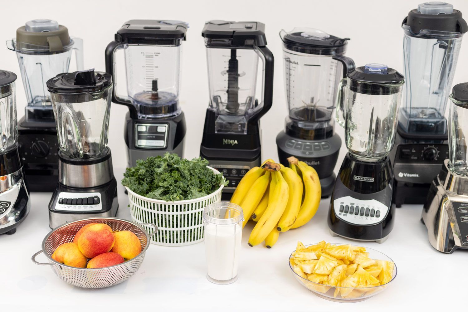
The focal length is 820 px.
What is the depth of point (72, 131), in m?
1.82
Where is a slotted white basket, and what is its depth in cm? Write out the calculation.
Pixel: (172, 217)
Endpoints: (132, 217), (220, 201)
Size in the image = √((220 - 132)² + (217 - 201)²) = 89 px
Actual size ≈ 19.5 cm
Distance = focal length × actual size / size in the image = 820 × 19.5 / 89 = 179.7 cm
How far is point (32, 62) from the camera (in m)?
2.01
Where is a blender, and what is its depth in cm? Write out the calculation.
Pixel: (425, 97)
Endpoints: (411, 202), (438, 1)
Size in the image = √((438 - 411)² + (202 - 1)²) = 203 px
Actual size ≈ 48.0 cm
Distance = focal length × actual size / size in the image = 820 × 48.0 / 203 = 193.9 cm
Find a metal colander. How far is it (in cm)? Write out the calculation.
Pixel: (93, 273)
Endpoints: (31, 259), (146, 250)
Size in the image = √((146 - 31)² + (259 - 250)²) = 115 px
Actual size ≈ 22.8 cm
Distance = focal length × actual size / size in the image = 820 × 22.8 / 115 = 162.6 cm
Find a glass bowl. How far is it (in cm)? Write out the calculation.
Pixel: (348, 290)
Endpoints: (301, 284), (394, 278)
Size in the image = √((394 - 301)² + (284 - 278)²) = 93 px
Actual size ≈ 18.7 cm
Distance = focal length × actual size / size in the image = 820 × 18.7 / 93 = 164.9 cm
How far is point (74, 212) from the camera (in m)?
1.81
